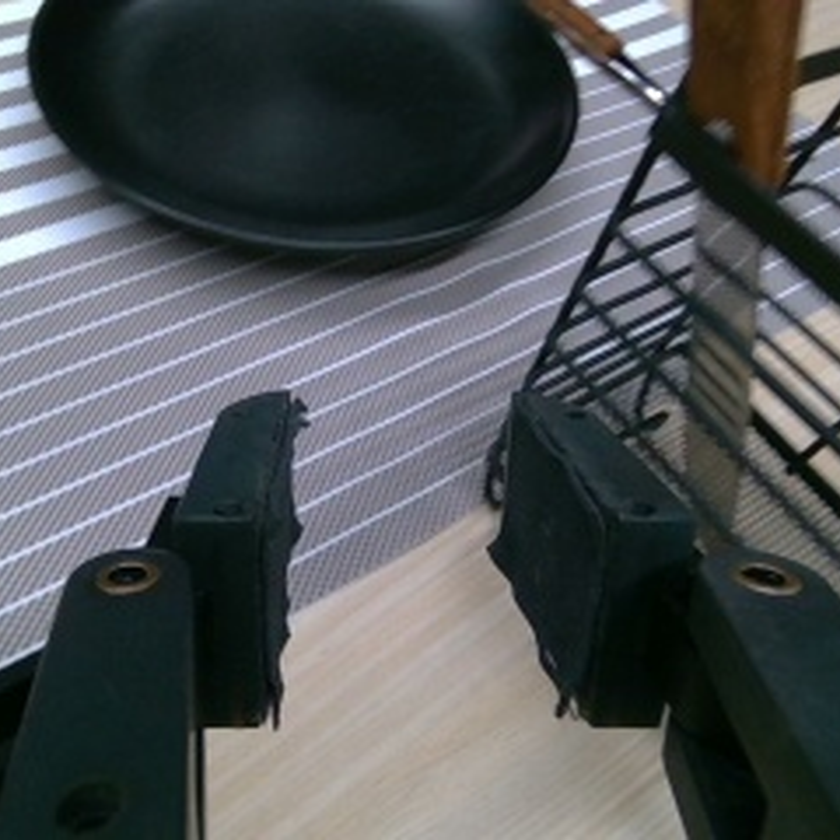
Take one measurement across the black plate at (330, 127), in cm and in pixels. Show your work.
Actual size: about 18.9 cm
Edge pixels: (54, 126), (572, 126)
Size in the image = 572 - 54 = 518 px
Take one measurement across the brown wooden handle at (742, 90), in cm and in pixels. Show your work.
Actual size: about 1.5 cm
Edge pixels: (687, 87), (792, 93)
Size in the image = sqrt((792 - 687)^2 + (93 - 87)^2) = 105 px
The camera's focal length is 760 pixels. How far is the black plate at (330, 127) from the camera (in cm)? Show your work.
Distance = focal length * actual size / size in the image = 760 * 18.9 / 518 = 27.7 cm
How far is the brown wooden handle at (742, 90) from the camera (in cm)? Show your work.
Distance = focal length * actual size / size in the image = 760 * 1.5 / 105 = 10.9 cm
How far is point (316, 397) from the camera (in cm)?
24.0
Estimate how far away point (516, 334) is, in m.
0.263
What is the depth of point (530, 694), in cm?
19.8
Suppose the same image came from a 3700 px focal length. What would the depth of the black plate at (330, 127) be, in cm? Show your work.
Distance = focal length * actual size / size in the image = 3700 * 18.9 / 518 = 135.0 cm
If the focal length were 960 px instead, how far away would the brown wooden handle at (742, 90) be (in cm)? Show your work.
Distance = focal length * actual size / size in the image = 960 * 1.5 / 105 = 13.7 cm
